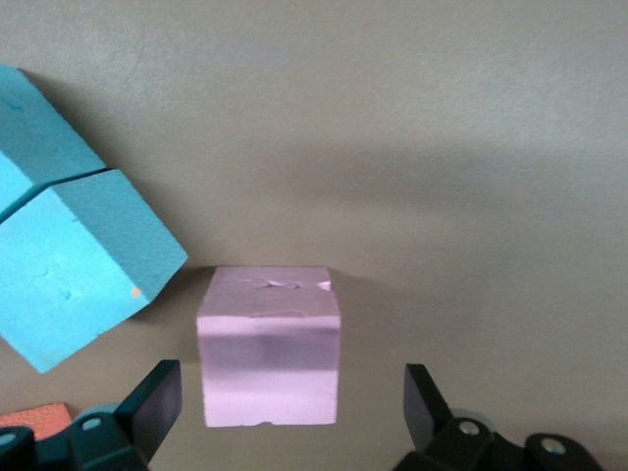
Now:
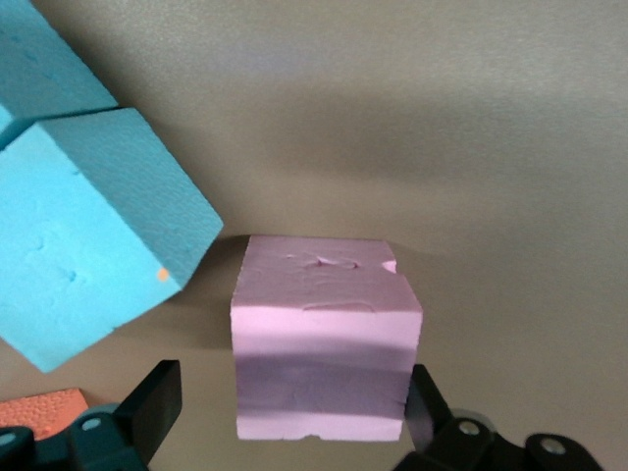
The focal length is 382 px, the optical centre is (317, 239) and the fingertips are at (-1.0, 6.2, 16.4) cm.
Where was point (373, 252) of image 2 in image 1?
[313, 276]
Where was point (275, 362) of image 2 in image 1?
[233, 360]
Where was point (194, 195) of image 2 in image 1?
[164, 234]
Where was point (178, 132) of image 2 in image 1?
[152, 186]
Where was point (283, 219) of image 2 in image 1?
[240, 252]
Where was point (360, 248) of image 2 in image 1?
[303, 273]
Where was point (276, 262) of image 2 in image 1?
[235, 285]
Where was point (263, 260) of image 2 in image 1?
[225, 284]
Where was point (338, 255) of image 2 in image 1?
[284, 279]
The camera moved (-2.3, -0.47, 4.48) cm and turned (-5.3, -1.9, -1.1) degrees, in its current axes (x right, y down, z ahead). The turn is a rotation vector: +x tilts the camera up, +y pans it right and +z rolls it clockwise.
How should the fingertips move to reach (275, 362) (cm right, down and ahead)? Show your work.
Match in image 1: (233, 360)
Lens distortion: small
Without the rotation = (233, 360) rotated by (5.3, 1.9, 1.1) degrees = (246, 320)
Parallax in y = 320 − 362 = -42 px
Pixels from centre = 320 − 239 = 81 px
Depth = (focal length × move down − pixels from centre × move ahead) / parallax = (382 × (-0.47) − 81 × 4.48) / (-42) = (-179.54 − 362.88) / (-42) = -542.42 / (-42) = 12.9 cm
Right of the camera = (x − centre x) × depth / focal length = (275 − 317) × 12.9 / 382 = -1.4 cm
Down from the camera = (y − centre y) × depth / focal length = (362 − 239) × 12.9 / 382 = 4.2 cm
From the fingertips = (right, down, depth) − fingertips = (-1.4, 4.2, 12.9) − (-1.0, 6.2, 16.4) = (-0.4, -2.0, -3.5) cm
Would closing now pinch that exact spot? no
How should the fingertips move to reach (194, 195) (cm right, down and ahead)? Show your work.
Match in image 1: (164, 234)
Lens distortion: small
Without the rotation = (164, 234) rotated by (5.3, 1.9, 1.1) degrees = (178, 196)
Parallax in x = 178 − 194 = -16 px
Pixels from centre = 178 − 317 = -139 px
Depth = (focal length × move right − pixels from centre × move ahead) / parallax = (382 × (-2.3) − (-139) × 4.48) / (-16) = (-878.6 − (-622.72)) / (-16) = -255.88 / (-16) = 16.0 cm
Right of the camera = (x − centre x) × depth / focal length = (194 − 317) × 16.0 / 382 = -5.2 cm
Down from the camera = (y − centre y) × depth / focal length = (195 − 239) × 16.0 / 382 = -1.8 cm
From the fingertips = (right, down, depth) − fingertips = (-5.2, -1.8, 16.0) − (-1.0, 6.2, 16.4) = (-4.2, -8.0, -0.4) cm
Would closing now pinch that exact spot? no
